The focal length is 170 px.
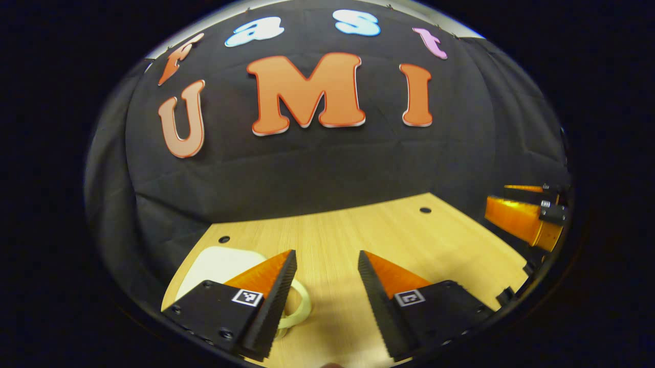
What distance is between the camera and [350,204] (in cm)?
72.5

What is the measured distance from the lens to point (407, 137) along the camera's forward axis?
564mm

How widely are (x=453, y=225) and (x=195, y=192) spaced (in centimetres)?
110.9

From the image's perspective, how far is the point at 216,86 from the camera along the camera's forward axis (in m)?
0.349

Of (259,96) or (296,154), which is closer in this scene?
(259,96)

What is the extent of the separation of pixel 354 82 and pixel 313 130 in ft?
0.799

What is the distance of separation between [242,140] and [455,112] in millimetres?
917

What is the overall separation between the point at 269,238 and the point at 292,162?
0.357 meters

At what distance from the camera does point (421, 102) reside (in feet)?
1.569

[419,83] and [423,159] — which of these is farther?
[423,159]

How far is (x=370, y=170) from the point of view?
64.6 cm

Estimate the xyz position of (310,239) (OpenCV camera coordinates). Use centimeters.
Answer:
(-6.1, 22.9, 58.7)

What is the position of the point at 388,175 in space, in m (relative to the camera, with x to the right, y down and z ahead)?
(0.262, -0.056, 0.661)

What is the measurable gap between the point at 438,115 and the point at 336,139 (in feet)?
1.554

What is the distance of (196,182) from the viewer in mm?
511

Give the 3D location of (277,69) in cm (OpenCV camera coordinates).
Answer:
(-15.5, -41.9, 36.9)

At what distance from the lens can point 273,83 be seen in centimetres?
39.5

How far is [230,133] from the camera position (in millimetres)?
453

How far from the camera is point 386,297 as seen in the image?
0.207 feet

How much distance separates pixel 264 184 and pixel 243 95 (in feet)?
1.227
